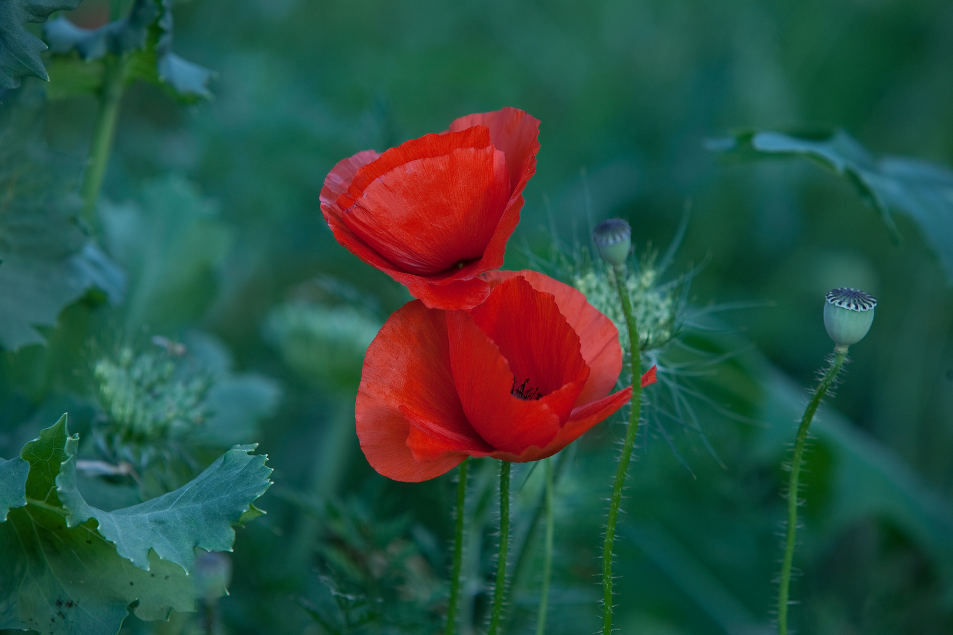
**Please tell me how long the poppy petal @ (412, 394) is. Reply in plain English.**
4.1 cm.

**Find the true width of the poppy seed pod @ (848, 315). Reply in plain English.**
It measures about 1.1 cm.

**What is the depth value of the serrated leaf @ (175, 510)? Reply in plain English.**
Approximately 28.0 cm.

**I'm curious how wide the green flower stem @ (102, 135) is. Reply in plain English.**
About 0.6 cm, judging by the image.

